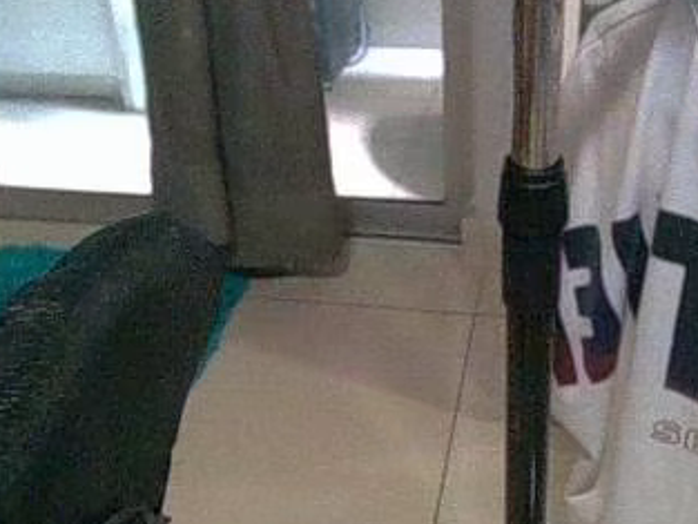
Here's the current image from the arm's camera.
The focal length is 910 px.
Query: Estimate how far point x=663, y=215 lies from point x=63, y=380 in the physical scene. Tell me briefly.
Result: The segment joining point x=63, y=380 and point x=663, y=215 has a length of 377 mm.
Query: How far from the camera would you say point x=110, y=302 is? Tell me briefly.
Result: Point x=110, y=302 sits 78 mm from the camera.
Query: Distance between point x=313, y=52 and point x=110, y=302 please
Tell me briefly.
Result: From point x=313, y=52 to point x=110, y=302 it is 1211 mm.
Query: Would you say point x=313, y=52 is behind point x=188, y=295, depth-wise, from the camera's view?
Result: yes
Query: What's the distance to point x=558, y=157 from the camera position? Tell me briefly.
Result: The range from the camera to point x=558, y=157 is 379 mm.
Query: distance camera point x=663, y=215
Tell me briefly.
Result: Point x=663, y=215 is at a depth of 409 mm.
